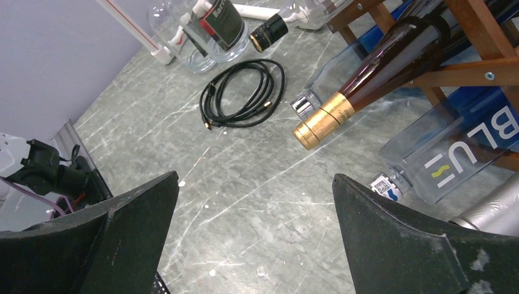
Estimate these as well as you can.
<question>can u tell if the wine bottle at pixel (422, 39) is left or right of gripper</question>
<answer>right</answer>
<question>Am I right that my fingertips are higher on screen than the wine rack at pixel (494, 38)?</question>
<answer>no</answer>
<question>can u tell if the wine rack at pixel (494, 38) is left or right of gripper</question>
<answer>right</answer>
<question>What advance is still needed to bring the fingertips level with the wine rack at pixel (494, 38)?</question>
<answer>about 106 mm</answer>
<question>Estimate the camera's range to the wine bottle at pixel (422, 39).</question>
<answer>about 243 mm</answer>
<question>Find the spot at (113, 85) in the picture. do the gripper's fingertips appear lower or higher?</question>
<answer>lower</answer>
